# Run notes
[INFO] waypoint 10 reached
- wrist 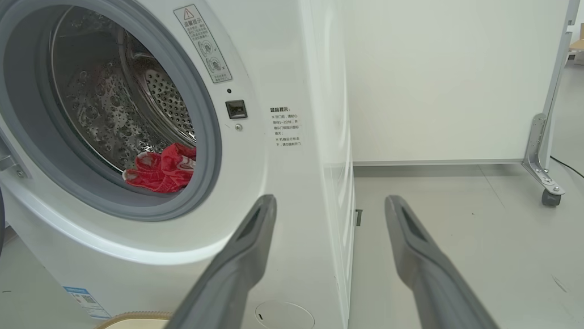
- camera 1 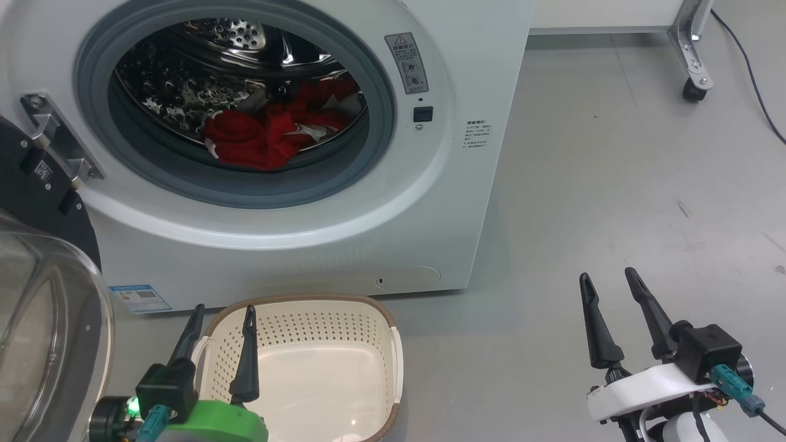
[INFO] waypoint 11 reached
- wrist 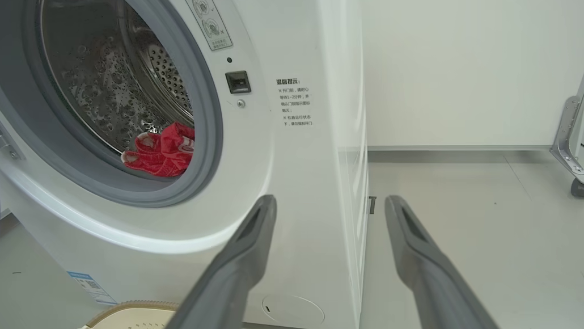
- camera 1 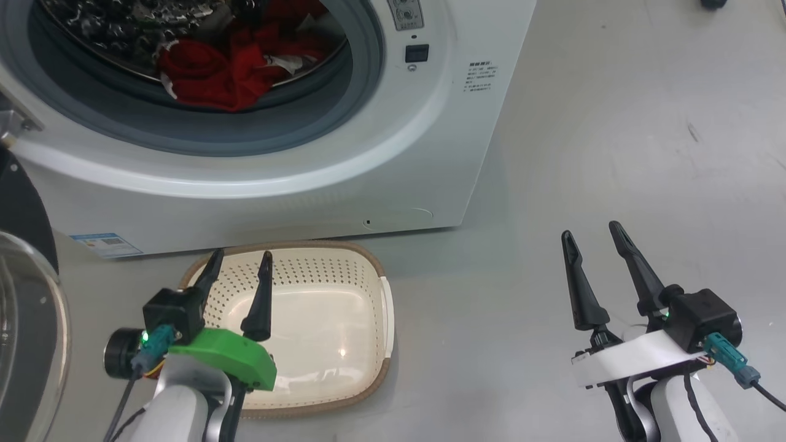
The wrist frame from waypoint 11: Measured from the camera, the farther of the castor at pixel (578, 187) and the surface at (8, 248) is the surface at (8, 248).
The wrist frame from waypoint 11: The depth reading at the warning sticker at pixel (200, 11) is 25.1 centimeters.
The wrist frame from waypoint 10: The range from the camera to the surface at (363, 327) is 51.5 centimeters.
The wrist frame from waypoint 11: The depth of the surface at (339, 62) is 27.1 centimeters.
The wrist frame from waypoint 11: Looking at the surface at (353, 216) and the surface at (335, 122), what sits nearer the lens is the surface at (335, 122).
